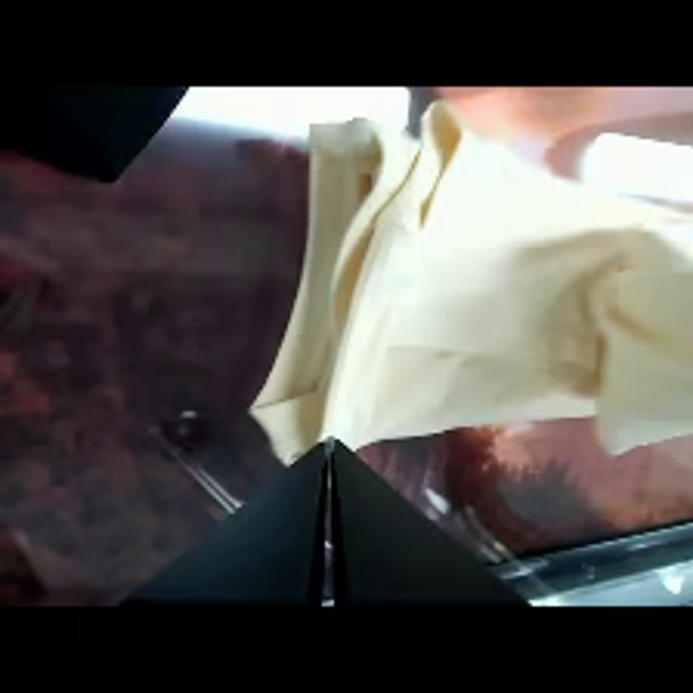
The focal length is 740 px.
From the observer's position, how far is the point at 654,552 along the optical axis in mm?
623

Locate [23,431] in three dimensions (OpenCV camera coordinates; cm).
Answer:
(-14.5, 3.5, 35.9)

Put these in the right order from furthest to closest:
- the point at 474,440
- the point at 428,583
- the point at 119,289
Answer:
the point at 474,440 > the point at 119,289 > the point at 428,583

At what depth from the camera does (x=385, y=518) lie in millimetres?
137

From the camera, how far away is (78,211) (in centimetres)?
35.1

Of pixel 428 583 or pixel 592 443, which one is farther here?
pixel 592 443

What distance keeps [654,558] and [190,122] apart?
51.5cm

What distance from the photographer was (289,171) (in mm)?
396

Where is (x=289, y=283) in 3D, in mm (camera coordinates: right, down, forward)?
(-19, -42, 409)

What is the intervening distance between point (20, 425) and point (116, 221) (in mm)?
109

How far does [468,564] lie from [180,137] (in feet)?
0.973

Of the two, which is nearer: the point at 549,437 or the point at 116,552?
the point at 116,552

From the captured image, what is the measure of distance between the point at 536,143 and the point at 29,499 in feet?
1.305

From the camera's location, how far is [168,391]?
0.391 metres

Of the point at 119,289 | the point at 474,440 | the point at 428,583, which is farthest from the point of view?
the point at 474,440

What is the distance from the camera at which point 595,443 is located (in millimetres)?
569

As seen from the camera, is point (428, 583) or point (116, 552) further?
point (116, 552)

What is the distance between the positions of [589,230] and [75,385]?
0.971 feet

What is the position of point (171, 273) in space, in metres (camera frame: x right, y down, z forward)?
(-0.077, -0.043, 0.379)

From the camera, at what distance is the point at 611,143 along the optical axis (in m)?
0.480

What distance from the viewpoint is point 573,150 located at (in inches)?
18.36

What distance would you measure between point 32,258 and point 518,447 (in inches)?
13.70

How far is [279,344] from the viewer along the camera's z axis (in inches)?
16.34
